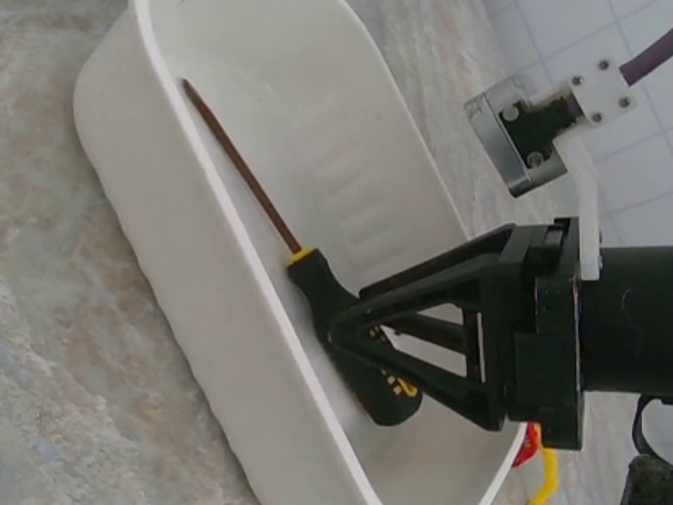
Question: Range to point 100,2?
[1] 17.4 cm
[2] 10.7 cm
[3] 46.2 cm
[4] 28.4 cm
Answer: 4

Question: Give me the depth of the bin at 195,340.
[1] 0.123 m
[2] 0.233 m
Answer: 2

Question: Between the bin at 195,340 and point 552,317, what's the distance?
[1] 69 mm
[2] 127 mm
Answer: 2

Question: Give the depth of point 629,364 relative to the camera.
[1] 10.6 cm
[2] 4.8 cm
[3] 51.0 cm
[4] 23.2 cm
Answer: 4

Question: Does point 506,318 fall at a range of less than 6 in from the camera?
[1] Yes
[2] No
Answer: 2

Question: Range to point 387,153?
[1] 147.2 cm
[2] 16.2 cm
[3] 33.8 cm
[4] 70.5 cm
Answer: 3

